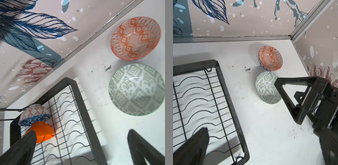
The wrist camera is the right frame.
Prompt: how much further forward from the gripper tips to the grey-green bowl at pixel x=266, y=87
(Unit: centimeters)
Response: About 32.8 cm, forward only.

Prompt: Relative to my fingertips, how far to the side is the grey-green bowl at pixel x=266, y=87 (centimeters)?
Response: 1.9 cm to the right, roughly.

